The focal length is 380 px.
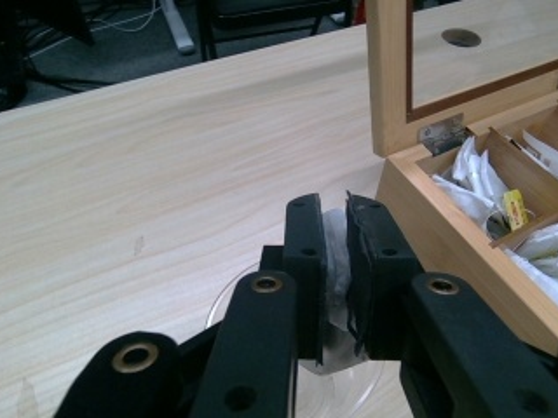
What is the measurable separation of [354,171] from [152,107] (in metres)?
0.22

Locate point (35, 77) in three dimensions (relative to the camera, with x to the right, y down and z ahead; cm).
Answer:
(-94.8, -51.5, 153.1)

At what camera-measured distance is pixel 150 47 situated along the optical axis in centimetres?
168.9

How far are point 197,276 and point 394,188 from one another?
14.8 cm

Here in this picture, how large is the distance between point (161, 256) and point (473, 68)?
253 millimetres

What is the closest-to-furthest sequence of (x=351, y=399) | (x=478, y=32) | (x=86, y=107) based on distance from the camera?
1. (x=351, y=399)
2. (x=478, y=32)
3. (x=86, y=107)

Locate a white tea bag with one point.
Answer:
[333, 262]

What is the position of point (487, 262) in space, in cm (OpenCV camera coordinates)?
(10.5, 2.7, 18.4)

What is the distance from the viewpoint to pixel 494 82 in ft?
0.83

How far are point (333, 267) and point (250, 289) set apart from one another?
0.03 meters

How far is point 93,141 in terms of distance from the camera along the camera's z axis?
365 mm

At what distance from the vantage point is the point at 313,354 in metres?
0.08

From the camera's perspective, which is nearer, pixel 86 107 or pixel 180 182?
pixel 180 182

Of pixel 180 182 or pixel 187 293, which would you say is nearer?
pixel 187 293

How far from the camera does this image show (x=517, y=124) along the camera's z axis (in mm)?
256

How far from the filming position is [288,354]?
0.06m

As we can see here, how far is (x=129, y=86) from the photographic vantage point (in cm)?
42.1

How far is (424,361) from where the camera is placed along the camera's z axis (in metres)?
0.07
